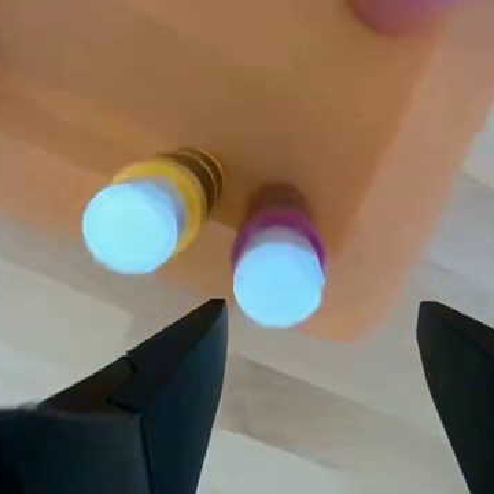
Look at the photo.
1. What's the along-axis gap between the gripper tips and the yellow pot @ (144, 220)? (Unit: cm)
2.5
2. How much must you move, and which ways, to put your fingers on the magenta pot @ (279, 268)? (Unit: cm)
left 1.3; up 0.4; forward 2.3
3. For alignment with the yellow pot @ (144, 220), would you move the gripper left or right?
left
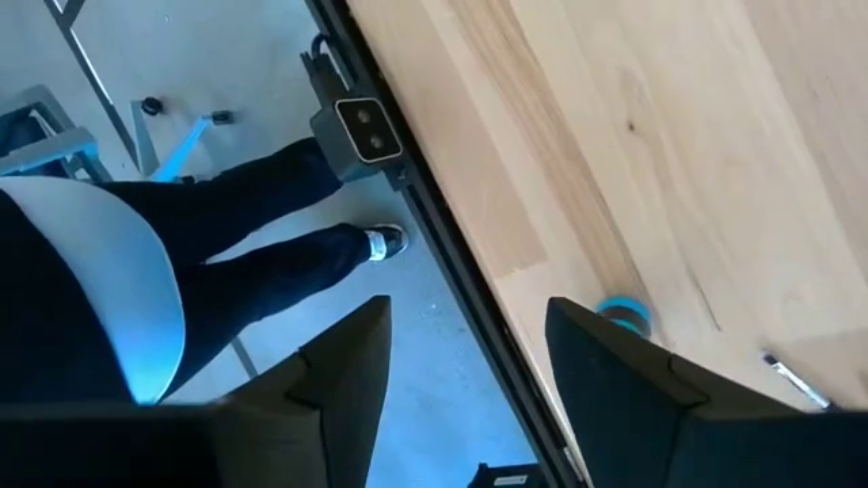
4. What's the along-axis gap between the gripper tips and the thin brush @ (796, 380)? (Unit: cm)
10.1
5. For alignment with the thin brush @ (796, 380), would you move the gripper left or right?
right
